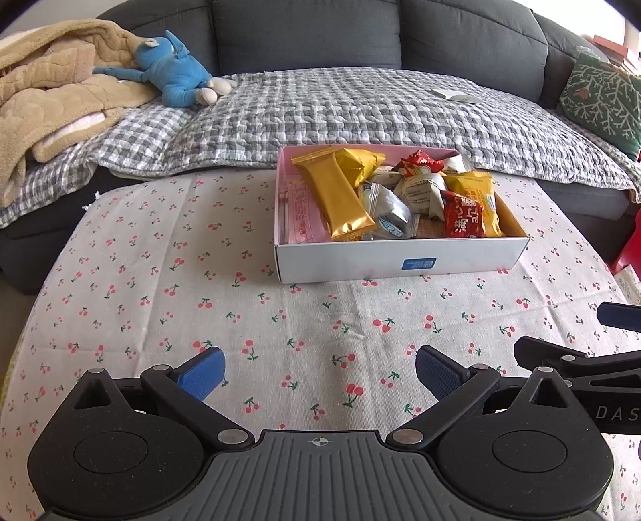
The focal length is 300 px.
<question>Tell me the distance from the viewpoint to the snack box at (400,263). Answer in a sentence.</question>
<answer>The snack box at (400,263) sits 25.6 centimetres from the camera.</answer>
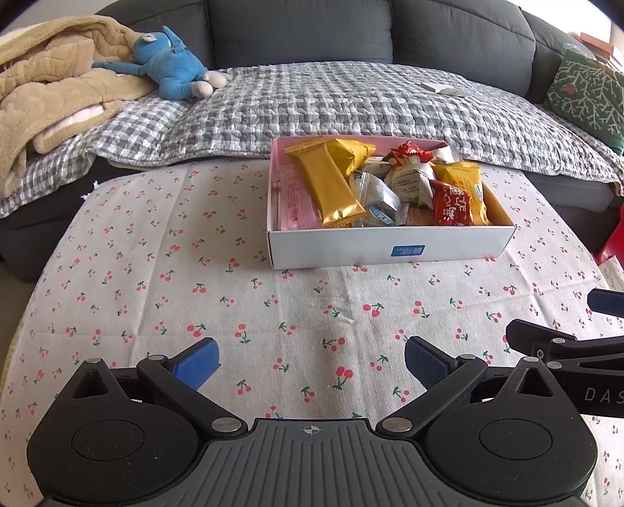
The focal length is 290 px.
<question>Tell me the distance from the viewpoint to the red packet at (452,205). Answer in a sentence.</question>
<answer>The red packet at (452,205) sits 24.2 centimetres from the camera.</answer>
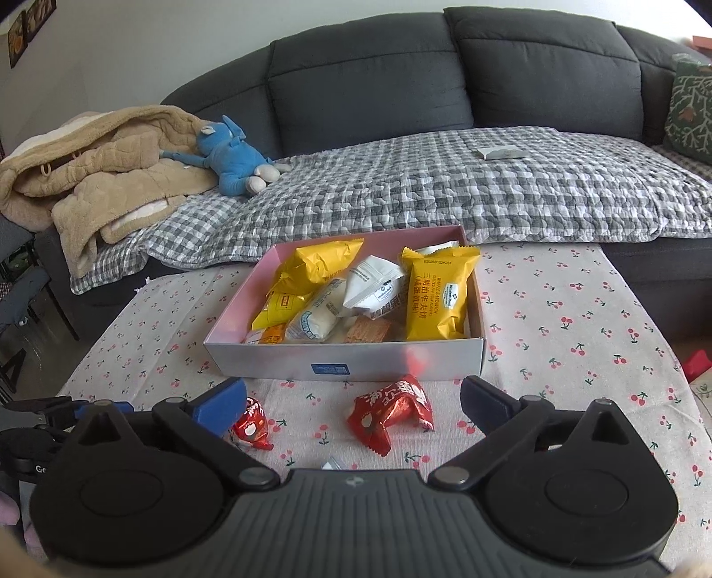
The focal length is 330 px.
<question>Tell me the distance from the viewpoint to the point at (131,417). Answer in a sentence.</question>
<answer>The point at (131,417) sits 7.4 centimetres from the camera.</answer>
